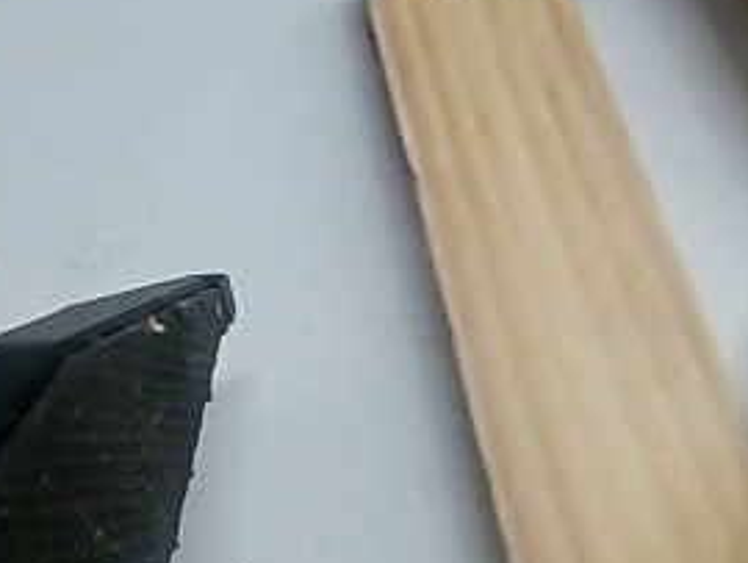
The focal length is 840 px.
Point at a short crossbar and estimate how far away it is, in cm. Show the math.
Position in the image: (591, 434)
Edge pixels: (473, 418), (720, 354)
Apparent size = √((720 - 473)² + (418 - 354)²) = 255 px
Actual size ≈ 2.6 cm
Distance from the camera = focal length × actual size / apparent size = 840 × 2.6 / 255 = 8.6 cm
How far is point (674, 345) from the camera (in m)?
0.087
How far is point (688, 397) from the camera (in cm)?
8.4
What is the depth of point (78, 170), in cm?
11.8
